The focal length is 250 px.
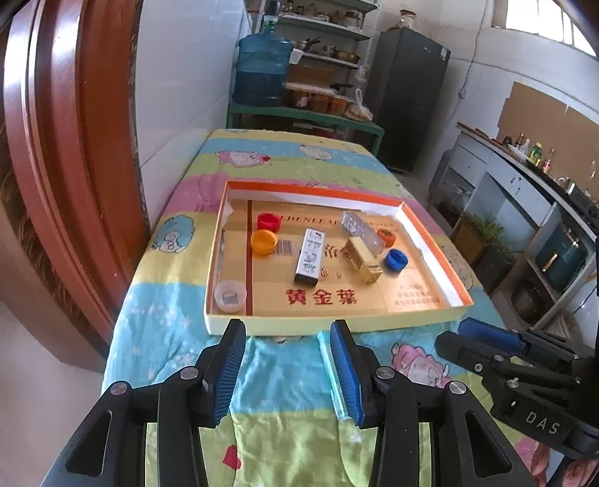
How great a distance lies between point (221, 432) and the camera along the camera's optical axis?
0.435ft

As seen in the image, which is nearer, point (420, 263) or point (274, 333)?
point (274, 333)

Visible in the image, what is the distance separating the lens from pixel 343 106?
1.172m

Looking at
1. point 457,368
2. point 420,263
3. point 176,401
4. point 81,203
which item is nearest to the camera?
point 176,401

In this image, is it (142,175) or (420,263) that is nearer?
(142,175)

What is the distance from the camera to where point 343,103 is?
3.807 ft

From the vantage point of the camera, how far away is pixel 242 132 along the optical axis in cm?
68.4

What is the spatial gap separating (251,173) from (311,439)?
430 millimetres

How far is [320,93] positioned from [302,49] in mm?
1127

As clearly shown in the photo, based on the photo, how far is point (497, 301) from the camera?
0.998 meters

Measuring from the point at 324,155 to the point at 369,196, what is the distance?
0.271 metres

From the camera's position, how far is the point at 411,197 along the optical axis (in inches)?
21.00

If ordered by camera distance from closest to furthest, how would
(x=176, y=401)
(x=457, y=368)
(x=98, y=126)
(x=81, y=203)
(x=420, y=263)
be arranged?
(x=176, y=401)
(x=98, y=126)
(x=81, y=203)
(x=457, y=368)
(x=420, y=263)

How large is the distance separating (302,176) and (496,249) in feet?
4.060

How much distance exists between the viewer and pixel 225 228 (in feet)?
0.980

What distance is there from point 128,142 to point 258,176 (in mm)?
260

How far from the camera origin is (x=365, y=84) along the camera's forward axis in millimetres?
1952

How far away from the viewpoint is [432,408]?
0.059 meters

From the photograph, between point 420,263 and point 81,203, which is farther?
point 420,263

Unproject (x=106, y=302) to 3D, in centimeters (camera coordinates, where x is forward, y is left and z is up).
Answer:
(26.1, 27.2, -7.7)

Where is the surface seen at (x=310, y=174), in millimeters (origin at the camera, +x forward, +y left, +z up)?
(492, -23, 142)

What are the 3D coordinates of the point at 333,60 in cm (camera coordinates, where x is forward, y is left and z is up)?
(175.2, -31.9, 164.1)

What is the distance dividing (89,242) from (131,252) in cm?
6.0
